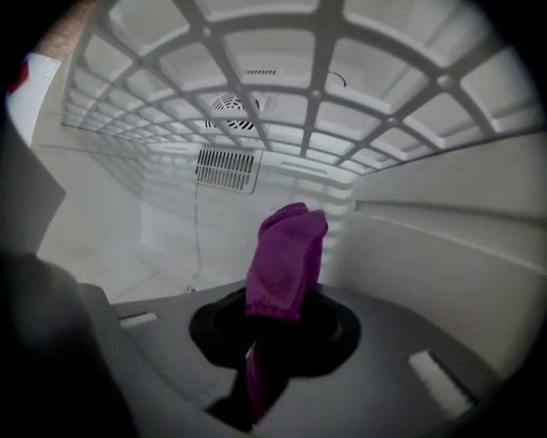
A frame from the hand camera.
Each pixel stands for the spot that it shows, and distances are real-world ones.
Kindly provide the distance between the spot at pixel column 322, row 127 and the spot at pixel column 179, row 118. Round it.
About 0.11 m.
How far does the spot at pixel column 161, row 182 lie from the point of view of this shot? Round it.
I'd say 0.18 m.
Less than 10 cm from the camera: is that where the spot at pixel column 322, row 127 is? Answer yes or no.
Yes.
